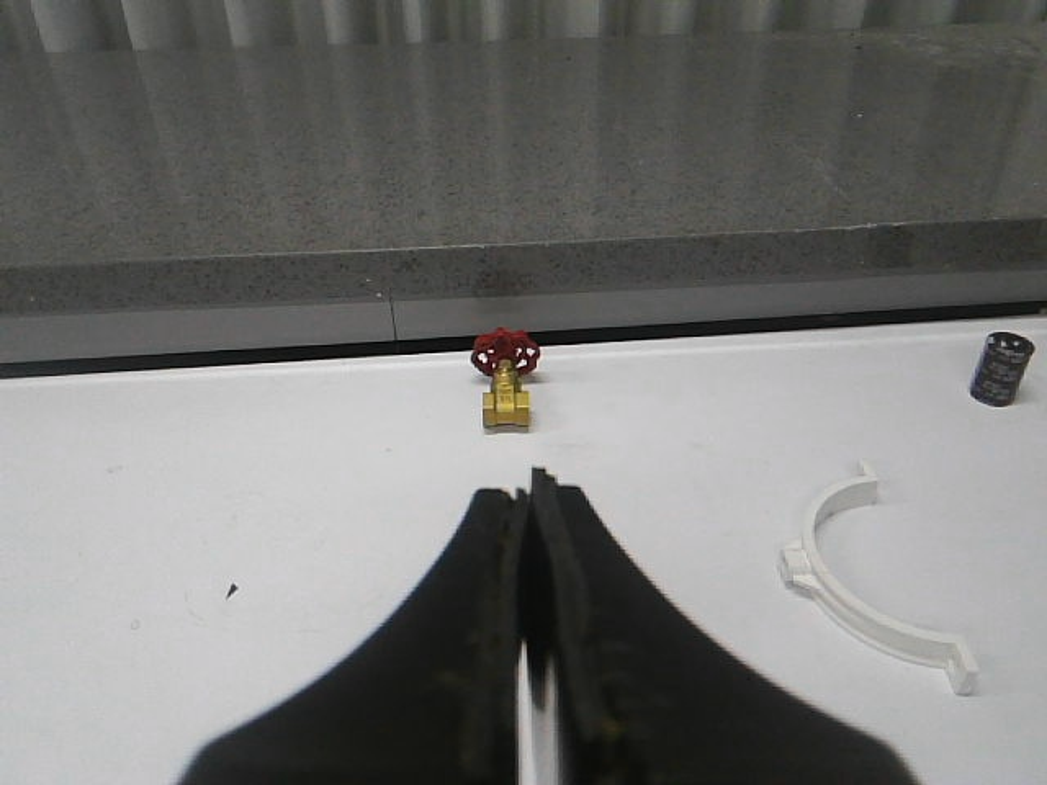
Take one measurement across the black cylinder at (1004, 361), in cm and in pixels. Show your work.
True size ≈ 5.3 cm
Endpoints: (989, 404), (1014, 333)
Apparent size = √((1014 − 989)² + (404 − 333)²) = 75 px
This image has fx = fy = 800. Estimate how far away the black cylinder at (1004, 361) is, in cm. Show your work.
Depth = focal length × true size ÷ apparent size = 800 × 5.3 ÷ 75 = 56.5 cm
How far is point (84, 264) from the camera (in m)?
0.579
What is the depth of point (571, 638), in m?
0.079
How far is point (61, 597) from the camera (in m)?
0.454
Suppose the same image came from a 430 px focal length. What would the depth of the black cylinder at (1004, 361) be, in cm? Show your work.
Depth = focal length × true size ÷ apparent size = 430 × 5.3 ÷ 75 = 30.4 cm
